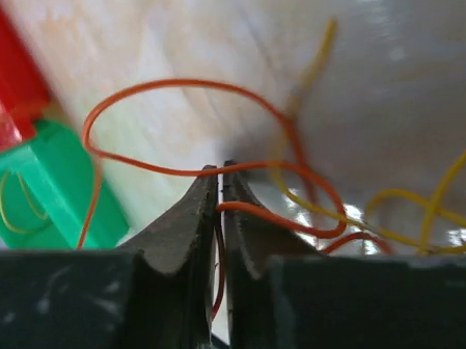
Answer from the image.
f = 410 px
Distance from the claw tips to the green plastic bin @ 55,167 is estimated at 6.6 in.
